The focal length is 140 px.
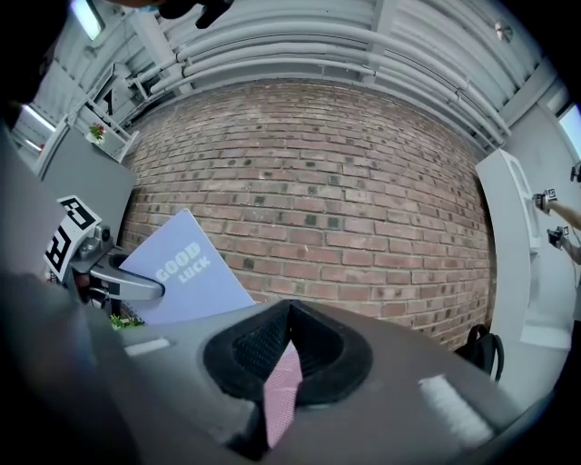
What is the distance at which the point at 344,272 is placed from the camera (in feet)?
1.431

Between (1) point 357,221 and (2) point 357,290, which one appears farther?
(1) point 357,221

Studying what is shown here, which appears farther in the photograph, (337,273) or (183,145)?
(183,145)

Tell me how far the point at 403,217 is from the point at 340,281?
371mm

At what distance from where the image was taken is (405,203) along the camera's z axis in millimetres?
481

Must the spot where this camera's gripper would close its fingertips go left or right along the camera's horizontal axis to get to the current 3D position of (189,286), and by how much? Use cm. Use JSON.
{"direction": "left", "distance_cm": 13.3}

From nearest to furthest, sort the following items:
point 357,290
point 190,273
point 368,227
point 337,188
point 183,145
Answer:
point 190,273 < point 357,290 < point 368,227 < point 337,188 < point 183,145

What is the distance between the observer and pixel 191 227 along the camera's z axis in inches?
6.17

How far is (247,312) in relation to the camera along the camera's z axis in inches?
3.14

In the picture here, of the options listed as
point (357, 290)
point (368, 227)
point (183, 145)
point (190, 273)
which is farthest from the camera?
point (183, 145)

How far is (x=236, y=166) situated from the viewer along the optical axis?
1.787 ft

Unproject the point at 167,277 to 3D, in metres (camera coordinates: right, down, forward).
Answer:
(-0.168, 0.062, 0.145)

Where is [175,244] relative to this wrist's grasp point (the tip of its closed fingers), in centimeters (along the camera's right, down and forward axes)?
(-14.4, -3.6, 4.2)

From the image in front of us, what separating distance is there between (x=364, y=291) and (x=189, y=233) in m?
0.510

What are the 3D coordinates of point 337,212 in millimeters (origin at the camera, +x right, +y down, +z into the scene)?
(169, -72, 482)

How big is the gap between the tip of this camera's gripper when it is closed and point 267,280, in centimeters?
35.9

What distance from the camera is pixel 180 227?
151mm

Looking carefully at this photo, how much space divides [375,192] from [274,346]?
595 millimetres

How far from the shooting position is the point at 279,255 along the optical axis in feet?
1.496

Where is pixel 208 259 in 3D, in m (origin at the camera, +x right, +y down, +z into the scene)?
(-0.110, 0.037, 0.166)

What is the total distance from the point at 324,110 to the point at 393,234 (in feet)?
2.460

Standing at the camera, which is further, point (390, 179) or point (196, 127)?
point (196, 127)

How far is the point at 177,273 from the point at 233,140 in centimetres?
68.8

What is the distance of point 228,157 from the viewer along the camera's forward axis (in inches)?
22.06

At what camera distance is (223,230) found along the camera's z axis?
48.4cm

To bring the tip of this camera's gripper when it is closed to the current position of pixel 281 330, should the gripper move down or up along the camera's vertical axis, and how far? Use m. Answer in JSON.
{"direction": "down", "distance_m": 0.019}

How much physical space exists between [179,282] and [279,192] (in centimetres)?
43.0
